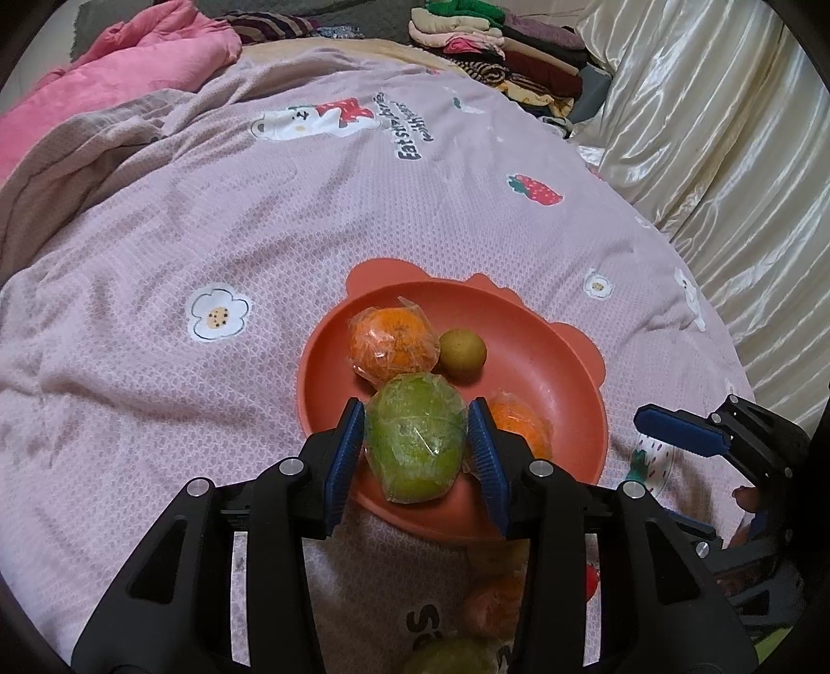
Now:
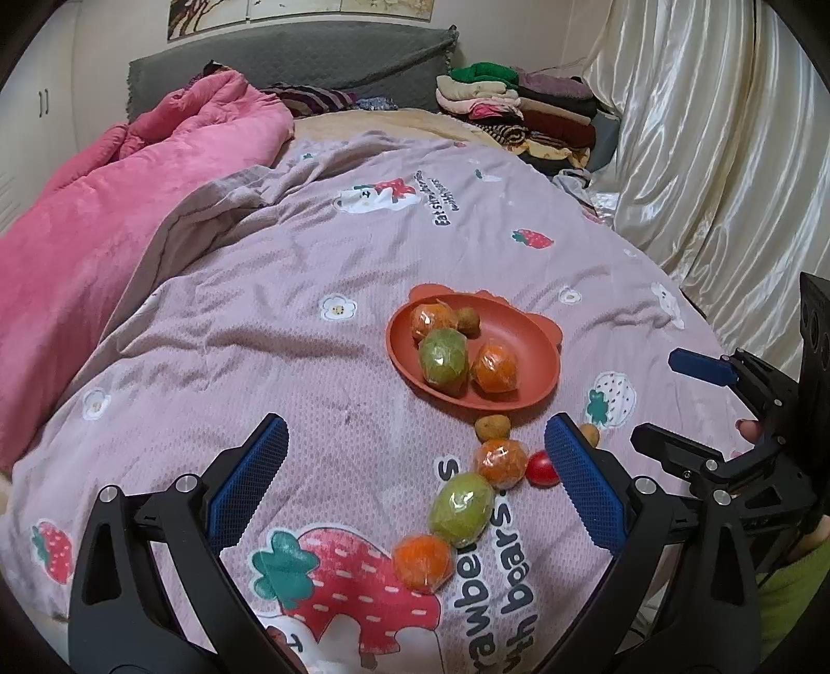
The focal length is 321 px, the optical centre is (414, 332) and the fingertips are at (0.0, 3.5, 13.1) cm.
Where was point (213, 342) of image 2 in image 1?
[47, 388]
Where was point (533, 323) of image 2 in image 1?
[565, 344]
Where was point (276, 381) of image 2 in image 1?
[127, 463]
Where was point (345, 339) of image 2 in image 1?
[218, 396]
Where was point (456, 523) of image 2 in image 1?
out of view
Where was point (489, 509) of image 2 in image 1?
out of view
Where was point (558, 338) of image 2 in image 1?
[601, 372]
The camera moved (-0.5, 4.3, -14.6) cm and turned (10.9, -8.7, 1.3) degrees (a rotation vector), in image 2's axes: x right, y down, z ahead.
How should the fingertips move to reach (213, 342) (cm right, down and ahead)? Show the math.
Match in image 1: (47, 388)
Lens distortion: too large to triangulate
Estimated depth: about 24.8 cm
Right of the camera: about -18.1 cm
Down from the camera: about 0.9 cm
From the fingertips = (right, down, depth) - fingertips = (-18.1, 0.9, 24.8) - (0.0, 3.5, 13.1) = (-18.1, -2.6, 11.7) cm
Would the fingertips close on that exact spot? no
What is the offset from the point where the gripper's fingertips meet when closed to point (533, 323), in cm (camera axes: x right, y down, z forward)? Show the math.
Match in image 1: (565, 344)
Lens distortion: small
Without the rotation = (565, 344) rotated by (-10.9, 8.7, -1.3) degrees = (636, 406)
Shift in x = 636 - 533 = 103 px
Pixels from centre = 636 - 414 = 222 px
Depth = (focal length * move right - pixels from centre * move ahead) / shift = (321 * (-0.5) - 222 * (-14.6)) / 103 = (-160.5 - (-3241.2)) / 103 = 3080.7 / 103 = 29.9 cm
Right of the camera: about 11.6 cm
Down from the camera: about -0.9 cm
From the fingertips = (right, down, depth) - fingertips = (11.6, -0.9, 29.9) - (0.0, 3.5, 13.1) = (11.6, -4.4, 16.8) cm
Would the fingertips close on that exact spot? no
